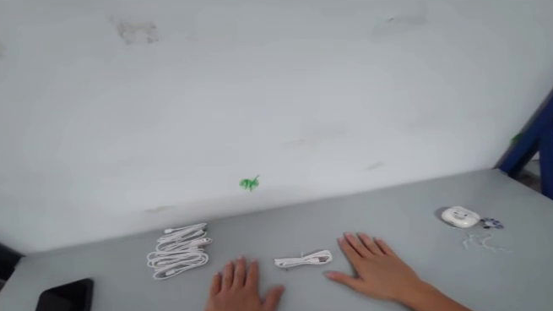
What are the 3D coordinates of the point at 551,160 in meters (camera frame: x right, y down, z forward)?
(0.571, 0.018, 0.558)

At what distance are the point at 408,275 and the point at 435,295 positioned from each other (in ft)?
0.155

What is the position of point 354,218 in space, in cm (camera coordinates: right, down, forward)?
(16.1, 17.4, 53.5)

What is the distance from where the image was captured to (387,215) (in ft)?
1.741

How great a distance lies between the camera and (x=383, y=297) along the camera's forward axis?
0.335 metres

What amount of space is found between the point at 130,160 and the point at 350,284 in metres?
0.528

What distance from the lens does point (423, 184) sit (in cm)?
61.0

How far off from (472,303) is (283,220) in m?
0.365

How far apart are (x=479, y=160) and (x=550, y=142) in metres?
0.122

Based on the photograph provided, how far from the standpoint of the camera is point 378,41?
0.631 m

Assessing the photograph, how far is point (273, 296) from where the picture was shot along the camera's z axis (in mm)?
366

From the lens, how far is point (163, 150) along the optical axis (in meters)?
0.588

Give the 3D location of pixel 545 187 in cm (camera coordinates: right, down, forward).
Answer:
(57.6, 9.4, 56.1)

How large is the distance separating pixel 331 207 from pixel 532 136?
0.465m

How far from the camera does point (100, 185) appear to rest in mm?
573

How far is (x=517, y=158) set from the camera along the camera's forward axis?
61.1 centimetres

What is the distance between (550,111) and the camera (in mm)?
542
